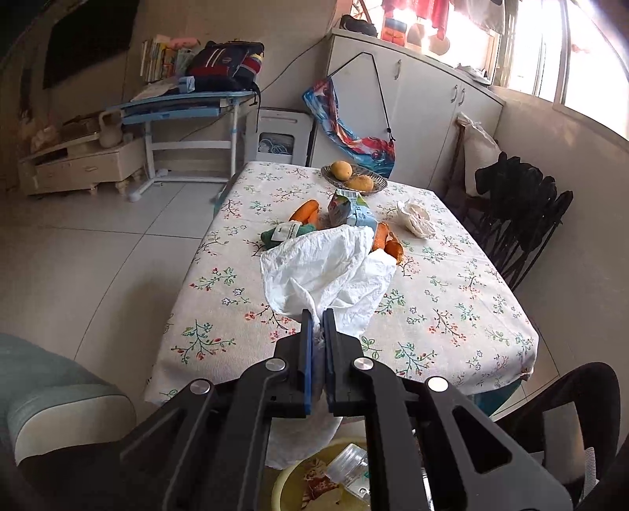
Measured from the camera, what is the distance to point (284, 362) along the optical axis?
7.8cm

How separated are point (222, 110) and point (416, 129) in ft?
3.468

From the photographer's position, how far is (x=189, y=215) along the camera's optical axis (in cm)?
107.8

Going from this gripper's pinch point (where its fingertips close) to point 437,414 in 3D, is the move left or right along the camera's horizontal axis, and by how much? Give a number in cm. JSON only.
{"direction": "right", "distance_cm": 3.5}

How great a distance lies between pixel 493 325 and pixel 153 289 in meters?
0.931

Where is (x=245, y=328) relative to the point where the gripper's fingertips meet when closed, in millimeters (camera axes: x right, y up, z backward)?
(-62, -33, -80)

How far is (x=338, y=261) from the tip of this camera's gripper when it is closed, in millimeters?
35

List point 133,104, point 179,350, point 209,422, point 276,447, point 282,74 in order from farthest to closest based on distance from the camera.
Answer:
1. point 282,74
2. point 133,104
3. point 179,350
4. point 276,447
5. point 209,422

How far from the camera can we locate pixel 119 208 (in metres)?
1.032

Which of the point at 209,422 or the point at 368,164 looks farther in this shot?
the point at 368,164

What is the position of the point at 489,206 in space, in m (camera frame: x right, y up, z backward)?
(0.944, 0.261, -1.029)

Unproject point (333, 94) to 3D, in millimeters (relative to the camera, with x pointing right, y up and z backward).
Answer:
(102, 809, -1030)

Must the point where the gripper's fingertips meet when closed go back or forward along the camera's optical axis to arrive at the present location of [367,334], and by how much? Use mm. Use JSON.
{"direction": "forward", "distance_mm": 99}

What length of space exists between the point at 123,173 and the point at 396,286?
5.178 ft

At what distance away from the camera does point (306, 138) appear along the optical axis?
3.994 feet

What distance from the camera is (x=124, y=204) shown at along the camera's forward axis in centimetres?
105.9

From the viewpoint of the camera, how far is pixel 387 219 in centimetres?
42.9

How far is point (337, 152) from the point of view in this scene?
125.4cm

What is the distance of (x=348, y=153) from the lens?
122.2 centimetres

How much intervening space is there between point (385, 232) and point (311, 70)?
51.72 inches

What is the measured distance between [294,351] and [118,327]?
2.644 feet

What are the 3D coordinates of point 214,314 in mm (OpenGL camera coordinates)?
(-95, -57, -214)

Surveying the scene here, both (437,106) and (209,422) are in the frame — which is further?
(437,106)

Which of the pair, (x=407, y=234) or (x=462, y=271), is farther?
(x=407, y=234)

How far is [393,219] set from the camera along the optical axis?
43.2cm

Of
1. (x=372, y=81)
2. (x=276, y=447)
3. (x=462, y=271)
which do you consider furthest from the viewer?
(x=372, y=81)

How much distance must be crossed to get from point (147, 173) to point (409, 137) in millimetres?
1661
